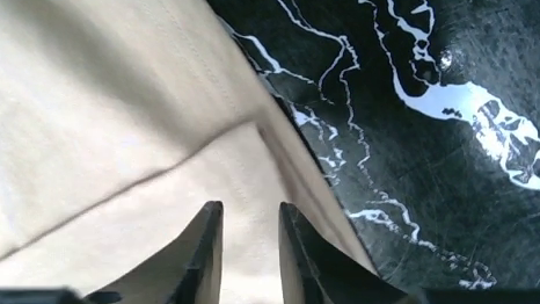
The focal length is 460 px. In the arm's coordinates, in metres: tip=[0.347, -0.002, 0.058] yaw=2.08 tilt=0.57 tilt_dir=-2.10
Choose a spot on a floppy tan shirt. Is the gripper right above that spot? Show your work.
Floppy tan shirt: at (71, 102)
Spot straight below the gripper: (285, 160)
Gap right in the picture ≈ -0.102 m
Gap up in the picture ≈ 0.018 m
Picture right, in the arm's axes = (cos(yaw), sin(yaw)) = (cos(2.08), sin(2.08)) = (-0.487, 0.873)
Picture up, in the arm's axes = (-sin(yaw), cos(yaw)) = (-0.873, -0.487)
Move = gap right × picture right + gap up × picture up = -0.102 × (-0.487, 0.873) + 0.018 × (-0.873, -0.487) = (0.034, -0.098) m
Target = tip + move = (0.347, -0.002) + (0.034, -0.098) = (0.381, -0.100) m
Distance to move = √(0.034² + (-0.098)²) = 0.104 m
Lined up (within 0.02 m)? 0.104 ≥ 0.02, so no
